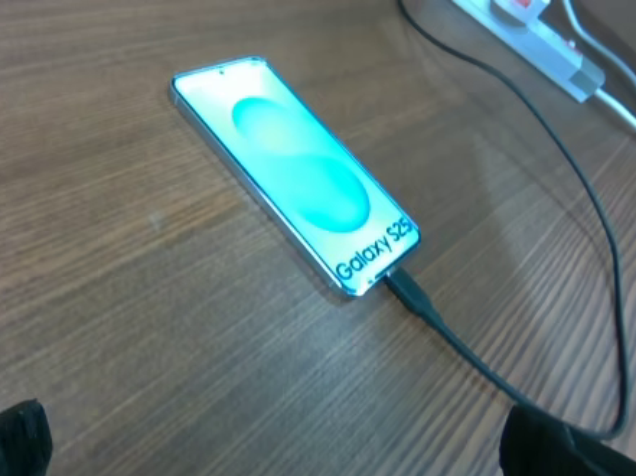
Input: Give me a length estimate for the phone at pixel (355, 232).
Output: 14.6 centimeters
